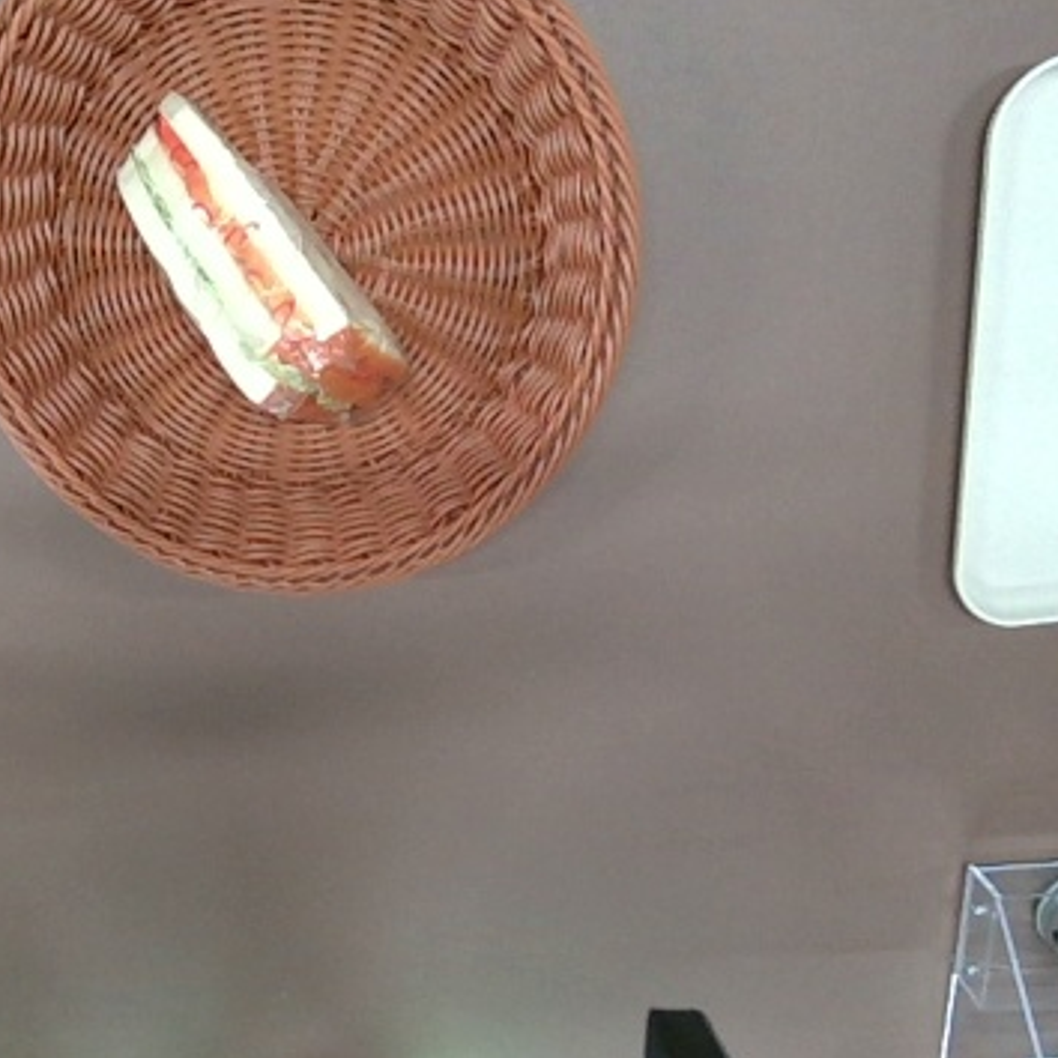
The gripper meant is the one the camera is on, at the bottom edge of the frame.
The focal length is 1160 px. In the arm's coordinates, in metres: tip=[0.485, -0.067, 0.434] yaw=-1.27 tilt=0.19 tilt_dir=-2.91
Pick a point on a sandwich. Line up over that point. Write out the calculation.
Sandwich: pixel (288, 324)
Where the gripper would land: (378, 458)
Error right in the image ≈ -0.030 m
Error up in the image ≈ 0.072 m
Image right, in the arm's axes = (cos(yaw), sin(yaw)) = (cos(-1.27), sin(-1.27)) = (0.296, -0.955)
Image up, in the arm's axes = (-sin(yaw), cos(yaw)) = (0.955, 0.296)
Move = error right * image right + error up * image up = -0.030 * (0.296, -0.955) + 0.072 * (0.955, 0.296) = (0.060, 0.050) m
Target = tip + move = (0.485, -0.067) + (0.060, 0.050) = (0.545, -0.017) m
Distance to move = sqrt(0.060^2 + 0.050^2) = 0.078 m
Already lined up (within 0.02 m)? 0.078 >= 0.02, so no
